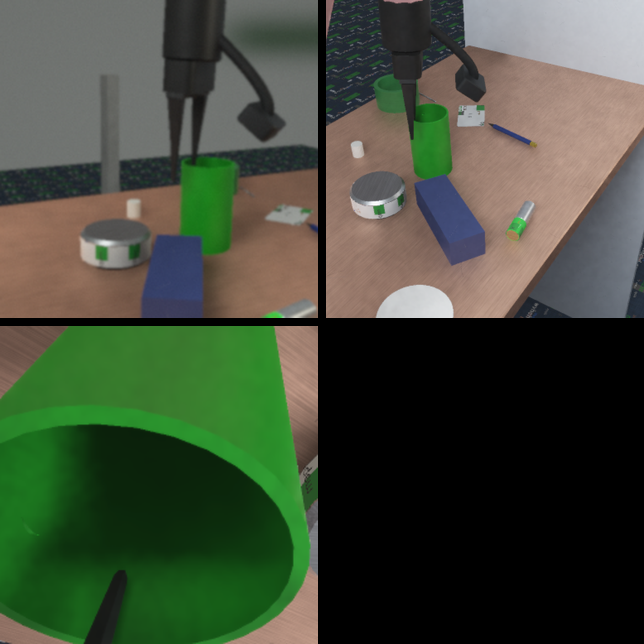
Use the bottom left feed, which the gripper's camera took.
Need the camera-distance difference: the spot at (164, 461) minus the spot at (143, 536). Use cm. Just the number. -> 2.7
Need the camera-distance difference: the mug @ (135, 484) minus the spot at (263, 528). Use cm. Just the number. -> 3.7
Need the camera-distance difference: the spot at (137, 433) minus the spot at (56, 457). Use cm. Just the number. -> 3.7
I'd like to know the distance between the spot at (143, 536) and the mug @ (135, 484). Use cm. Just the number. -> 2.1
How far back from the lens is the spot at (269, 506)? Use cm. Just the number. -> 10.2
